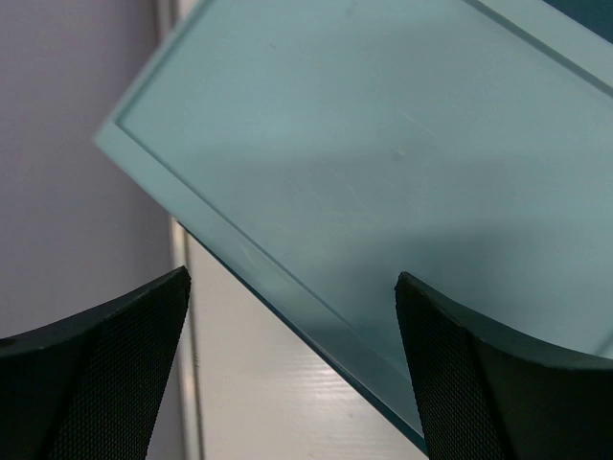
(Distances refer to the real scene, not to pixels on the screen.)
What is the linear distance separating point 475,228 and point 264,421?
0.255 m

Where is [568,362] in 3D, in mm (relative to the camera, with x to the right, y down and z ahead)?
(44, 22, 62)

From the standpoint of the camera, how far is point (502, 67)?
14.5 centimetres

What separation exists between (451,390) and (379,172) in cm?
8.9

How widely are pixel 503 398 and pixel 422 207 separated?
0.305 ft

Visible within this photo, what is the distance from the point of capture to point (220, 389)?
0.324 m

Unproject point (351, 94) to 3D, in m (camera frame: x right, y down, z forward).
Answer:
(0.019, -0.058, 0.157)

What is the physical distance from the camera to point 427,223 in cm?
14.9

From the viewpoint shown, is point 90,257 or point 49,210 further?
point 90,257

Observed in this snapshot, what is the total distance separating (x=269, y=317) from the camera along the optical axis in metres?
0.318

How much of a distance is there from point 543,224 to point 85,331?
0.505ft

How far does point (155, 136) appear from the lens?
0.562 feet

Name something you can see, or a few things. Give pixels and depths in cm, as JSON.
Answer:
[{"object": "teal box", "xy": [383, 144], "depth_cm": 15.4}]

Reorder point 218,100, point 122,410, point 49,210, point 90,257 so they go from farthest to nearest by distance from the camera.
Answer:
point 90,257 → point 49,210 → point 218,100 → point 122,410

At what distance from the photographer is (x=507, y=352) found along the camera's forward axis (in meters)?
0.071

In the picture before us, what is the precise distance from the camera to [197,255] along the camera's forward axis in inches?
13.14

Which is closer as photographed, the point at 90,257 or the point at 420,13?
the point at 420,13

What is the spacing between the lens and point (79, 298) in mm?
257
